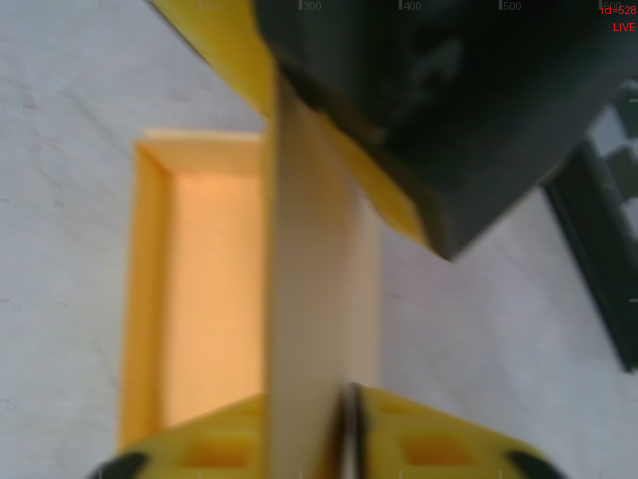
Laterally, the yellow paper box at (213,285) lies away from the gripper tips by 5.8 cm to the left.
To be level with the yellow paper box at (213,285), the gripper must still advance 12.1 cm.
